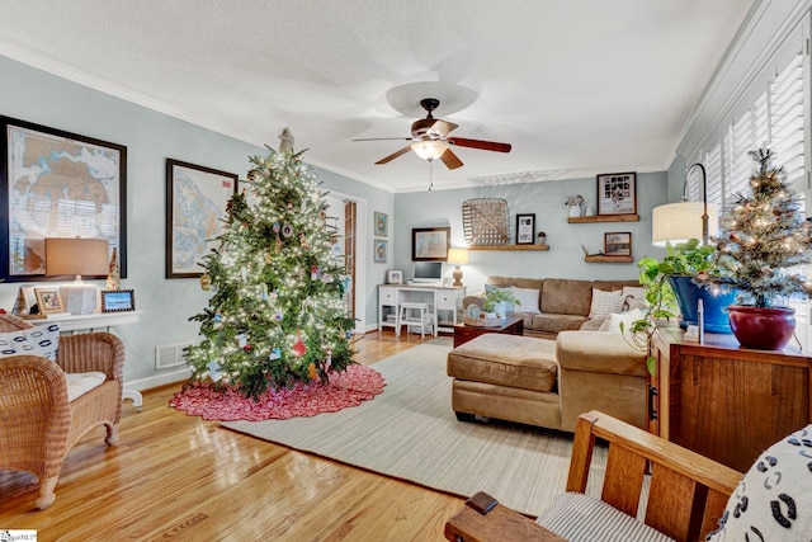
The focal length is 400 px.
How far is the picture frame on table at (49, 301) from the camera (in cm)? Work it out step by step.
Edges: (36, 303), (63, 303)
Real size ≈ 17.8 cm
Size in the image = 63 − 36 = 27 px
Distance from the camera = focal length × real size ÷ size in the image = 400 × 17.8 ÷ 27 = 263.7 cm
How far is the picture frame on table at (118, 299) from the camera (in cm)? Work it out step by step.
Edges: (100, 301), (135, 301)
Real size ≈ 25.8 cm
Size in the image = 135 − 100 = 35 px
Distance from the camera = focal length × real size ÷ size in the image = 400 × 25.8 ÷ 35 = 294.9 cm
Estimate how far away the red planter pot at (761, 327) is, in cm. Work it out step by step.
Edges: (729, 324), (795, 329)
Real size ≈ 19.9 cm
Size in the image = √((795 − 729)² + (329 − 324)²) = 66 px
Distance from the camera = focal length × real size ÷ size in the image = 400 × 19.9 ÷ 66 = 120.6 cm
